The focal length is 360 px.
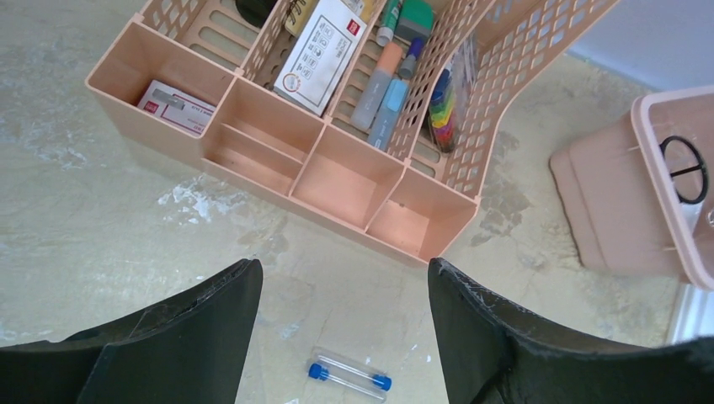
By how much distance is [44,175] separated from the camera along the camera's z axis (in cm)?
30.0

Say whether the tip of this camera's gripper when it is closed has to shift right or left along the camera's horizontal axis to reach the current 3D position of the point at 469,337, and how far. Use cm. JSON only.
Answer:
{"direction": "right", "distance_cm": 3.6}

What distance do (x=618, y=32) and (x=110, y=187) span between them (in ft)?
2.325

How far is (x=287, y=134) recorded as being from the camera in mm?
348

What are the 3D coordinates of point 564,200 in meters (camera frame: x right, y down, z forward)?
(0.279, -0.007, 0.496)

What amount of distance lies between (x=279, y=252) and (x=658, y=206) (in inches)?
15.48

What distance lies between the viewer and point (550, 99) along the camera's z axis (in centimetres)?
53.9

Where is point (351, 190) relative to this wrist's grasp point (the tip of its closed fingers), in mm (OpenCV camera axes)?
(-3, -40, 219)

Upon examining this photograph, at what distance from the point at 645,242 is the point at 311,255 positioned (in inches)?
14.40

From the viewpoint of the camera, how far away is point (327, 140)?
328mm

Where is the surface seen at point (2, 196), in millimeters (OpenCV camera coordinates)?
(-289, -7, 288)

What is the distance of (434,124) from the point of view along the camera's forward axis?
15.45 inches

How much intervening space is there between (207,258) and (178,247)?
0.087ft

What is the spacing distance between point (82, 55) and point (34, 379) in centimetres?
38.8

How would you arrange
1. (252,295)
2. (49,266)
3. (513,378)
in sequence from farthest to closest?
1. (49,266)
2. (252,295)
3. (513,378)

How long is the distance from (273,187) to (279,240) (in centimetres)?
5.3

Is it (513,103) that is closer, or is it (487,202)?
(487,202)

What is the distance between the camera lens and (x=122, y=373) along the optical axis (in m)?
0.061

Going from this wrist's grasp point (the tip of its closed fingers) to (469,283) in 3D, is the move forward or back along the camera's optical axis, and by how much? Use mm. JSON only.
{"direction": "back", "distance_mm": 37}

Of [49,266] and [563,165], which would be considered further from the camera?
[563,165]

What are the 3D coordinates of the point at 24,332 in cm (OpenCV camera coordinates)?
(-26.1, 9.8, 27.7)

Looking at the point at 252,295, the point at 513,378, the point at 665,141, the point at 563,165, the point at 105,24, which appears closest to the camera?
the point at 513,378

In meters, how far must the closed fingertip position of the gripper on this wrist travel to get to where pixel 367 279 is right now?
0.242

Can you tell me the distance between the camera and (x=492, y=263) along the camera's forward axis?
0.444m

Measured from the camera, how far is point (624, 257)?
16.80 inches

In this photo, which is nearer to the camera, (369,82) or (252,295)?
(252,295)

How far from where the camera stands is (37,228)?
0.957ft
